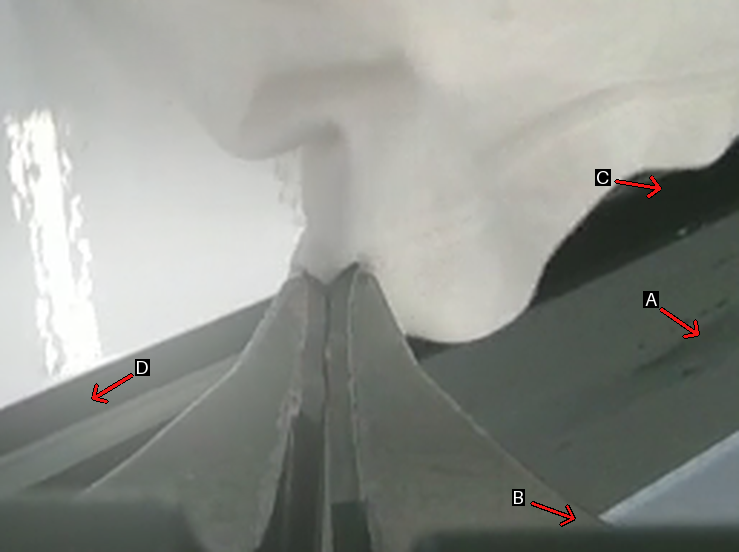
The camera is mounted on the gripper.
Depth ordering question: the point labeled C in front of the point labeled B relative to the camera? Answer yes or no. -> no
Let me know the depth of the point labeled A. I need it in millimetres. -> approx. 315 mm
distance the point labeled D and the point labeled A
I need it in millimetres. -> approx. 184 mm
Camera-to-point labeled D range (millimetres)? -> approx. 191 mm
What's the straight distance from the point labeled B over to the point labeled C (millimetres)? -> approx. 210 mm
